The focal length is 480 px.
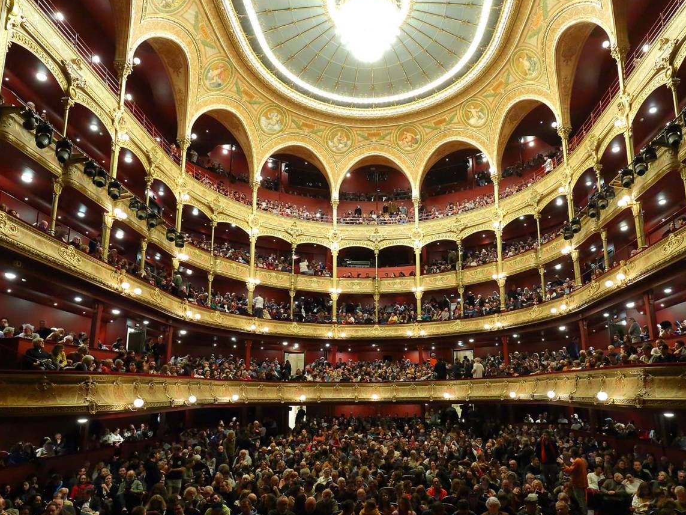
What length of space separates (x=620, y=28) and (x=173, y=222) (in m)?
20.4

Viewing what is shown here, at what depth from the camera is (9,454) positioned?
10535 millimetres

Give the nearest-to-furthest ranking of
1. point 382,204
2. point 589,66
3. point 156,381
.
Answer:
point 156,381 → point 589,66 → point 382,204

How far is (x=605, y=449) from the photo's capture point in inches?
555

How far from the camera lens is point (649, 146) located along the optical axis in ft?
44.1

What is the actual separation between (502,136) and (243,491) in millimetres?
22503

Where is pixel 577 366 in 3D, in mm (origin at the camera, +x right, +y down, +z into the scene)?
(7454, 3469, 15035)

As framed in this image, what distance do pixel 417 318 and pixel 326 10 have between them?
51.7 feet

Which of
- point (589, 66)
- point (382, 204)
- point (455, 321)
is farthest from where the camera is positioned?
point (382, 204)

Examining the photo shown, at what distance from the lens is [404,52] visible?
23.1 meters

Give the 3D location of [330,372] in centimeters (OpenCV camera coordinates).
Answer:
(-62, 584, 2443)

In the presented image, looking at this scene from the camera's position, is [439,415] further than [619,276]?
Yes

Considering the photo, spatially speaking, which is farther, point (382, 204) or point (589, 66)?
point (382, 204)

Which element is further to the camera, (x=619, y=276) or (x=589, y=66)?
(x=589, y=66)

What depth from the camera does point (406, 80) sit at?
25.6 meters

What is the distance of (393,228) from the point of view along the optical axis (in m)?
28.8

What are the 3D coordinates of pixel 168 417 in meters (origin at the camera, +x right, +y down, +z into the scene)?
(-7.21, 6.64, 20.06)

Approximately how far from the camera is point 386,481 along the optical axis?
10163mm

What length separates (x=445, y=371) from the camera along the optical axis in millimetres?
23201

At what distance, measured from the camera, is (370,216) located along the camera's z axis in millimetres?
30287

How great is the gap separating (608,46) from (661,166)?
6.72 m

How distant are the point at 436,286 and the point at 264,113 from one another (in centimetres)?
1352

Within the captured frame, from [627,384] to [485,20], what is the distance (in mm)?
16441
